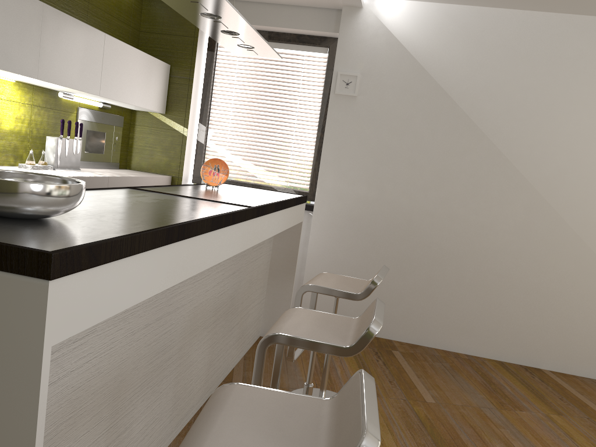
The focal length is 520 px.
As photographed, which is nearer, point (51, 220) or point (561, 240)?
point (51, 220)

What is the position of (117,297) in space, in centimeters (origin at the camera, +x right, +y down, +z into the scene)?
(-44, 18, 127)

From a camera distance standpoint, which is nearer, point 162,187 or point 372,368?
point 162,187

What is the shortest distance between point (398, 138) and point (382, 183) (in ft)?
1.27

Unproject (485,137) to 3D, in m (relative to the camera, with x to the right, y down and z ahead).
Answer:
(1.48, -0.68, 4.08)

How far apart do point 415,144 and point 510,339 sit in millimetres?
1757

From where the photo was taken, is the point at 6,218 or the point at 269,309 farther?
the point at 269,309

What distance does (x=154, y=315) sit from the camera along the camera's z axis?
2.00 meters

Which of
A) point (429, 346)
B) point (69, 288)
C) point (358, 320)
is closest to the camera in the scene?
point (69, 288)

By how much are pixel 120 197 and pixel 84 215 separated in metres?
0.61

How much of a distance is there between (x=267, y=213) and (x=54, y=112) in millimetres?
2013

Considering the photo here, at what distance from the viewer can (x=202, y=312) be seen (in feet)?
8.38

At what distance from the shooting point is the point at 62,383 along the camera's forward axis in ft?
4.77

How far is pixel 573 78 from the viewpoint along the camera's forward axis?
3.93m

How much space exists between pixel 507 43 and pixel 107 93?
3.04 meters

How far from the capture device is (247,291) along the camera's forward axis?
3.39 metres

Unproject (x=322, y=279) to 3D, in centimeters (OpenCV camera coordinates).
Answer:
(14, 31, 291)

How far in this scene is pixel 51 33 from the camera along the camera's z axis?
3.04 metres

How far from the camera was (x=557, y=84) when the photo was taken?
395 centimetres

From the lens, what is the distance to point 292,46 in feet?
15.0

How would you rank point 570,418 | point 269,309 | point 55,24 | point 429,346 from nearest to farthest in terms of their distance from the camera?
1. point 55,24
2. point 570,418
3. point 269,309
4. point 429,346

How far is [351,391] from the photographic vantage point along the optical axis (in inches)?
51.7

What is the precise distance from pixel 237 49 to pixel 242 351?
197 cm
